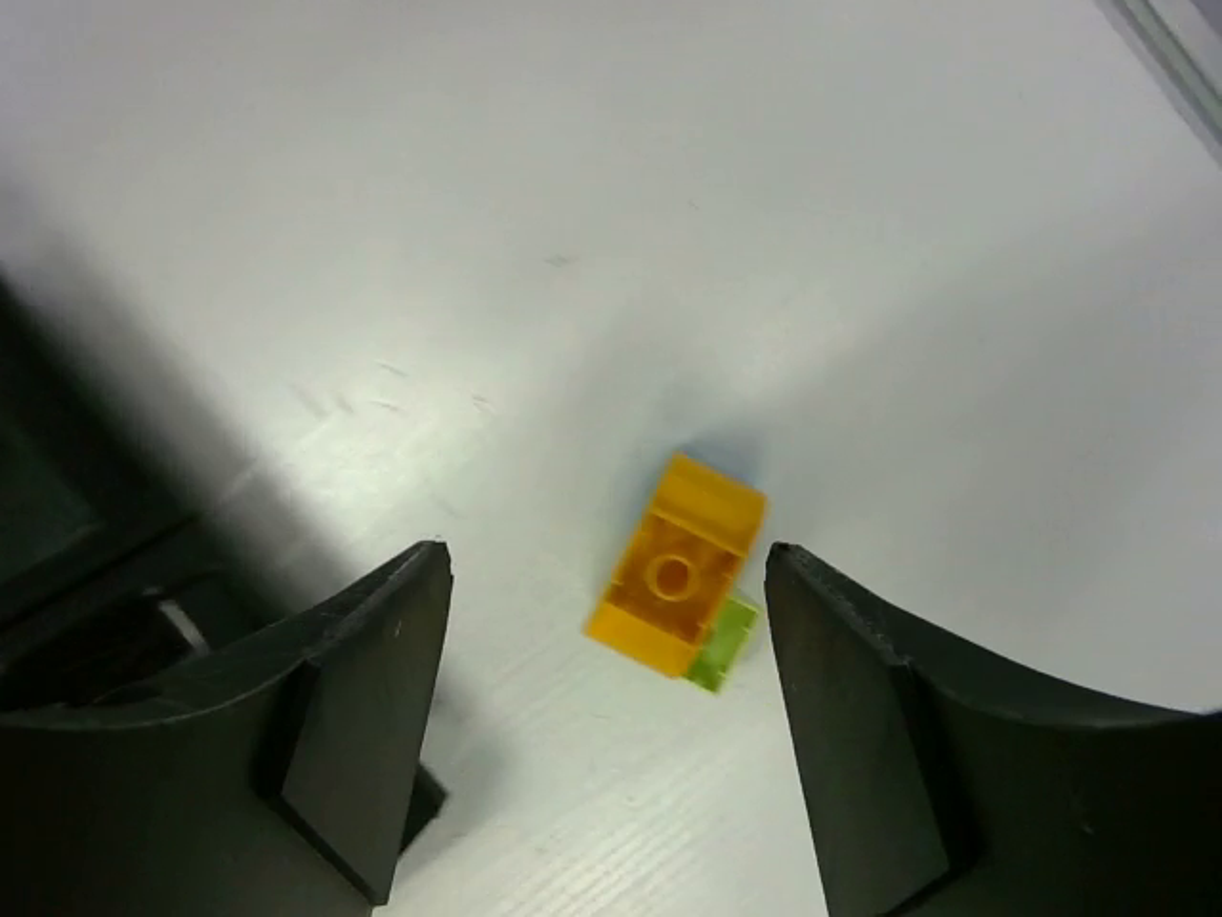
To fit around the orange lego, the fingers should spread 3.1 cm.
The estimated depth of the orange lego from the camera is 21.3 cm.
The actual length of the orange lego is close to 5.8 cm.
